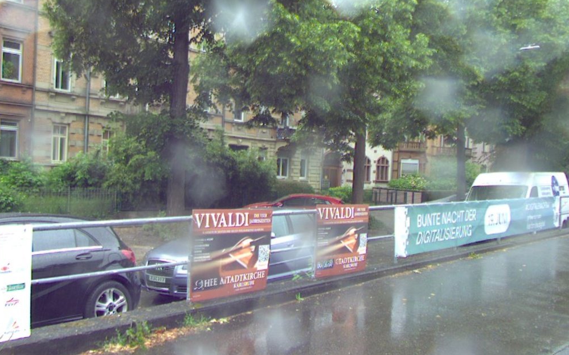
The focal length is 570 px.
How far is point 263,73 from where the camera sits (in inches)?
520

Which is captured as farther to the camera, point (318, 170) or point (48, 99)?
point (318, 170)

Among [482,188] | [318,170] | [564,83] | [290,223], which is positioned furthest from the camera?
[318,170]

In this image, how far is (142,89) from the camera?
51.8 ft

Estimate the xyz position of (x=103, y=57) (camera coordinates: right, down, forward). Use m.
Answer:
(-5.28, -3.40, 15.95)

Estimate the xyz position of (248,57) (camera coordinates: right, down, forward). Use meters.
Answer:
(-0.82, -2.57, 12.61)

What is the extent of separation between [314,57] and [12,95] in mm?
18130

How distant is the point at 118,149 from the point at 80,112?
21.0 ft

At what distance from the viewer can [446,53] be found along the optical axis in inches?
902

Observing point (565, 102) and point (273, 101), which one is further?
point (565, 102)

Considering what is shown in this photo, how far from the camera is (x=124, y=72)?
16171 mm

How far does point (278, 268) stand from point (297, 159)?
34001 mm

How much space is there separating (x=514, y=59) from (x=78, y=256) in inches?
1106

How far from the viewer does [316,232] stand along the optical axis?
6.65m

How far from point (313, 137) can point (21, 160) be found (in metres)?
13.6

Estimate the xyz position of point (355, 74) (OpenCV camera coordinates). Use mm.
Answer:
(1758, -2564, 15229)

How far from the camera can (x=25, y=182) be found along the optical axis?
71.6ft

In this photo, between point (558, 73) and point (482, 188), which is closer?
point (482, 188)

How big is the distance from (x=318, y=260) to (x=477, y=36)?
19.4m

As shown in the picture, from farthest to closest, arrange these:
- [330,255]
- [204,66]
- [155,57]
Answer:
[204,66] > [155,57] > [330,255]

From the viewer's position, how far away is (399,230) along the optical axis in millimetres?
8376

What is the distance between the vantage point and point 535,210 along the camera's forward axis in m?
12.9

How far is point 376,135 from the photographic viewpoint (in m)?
36.6
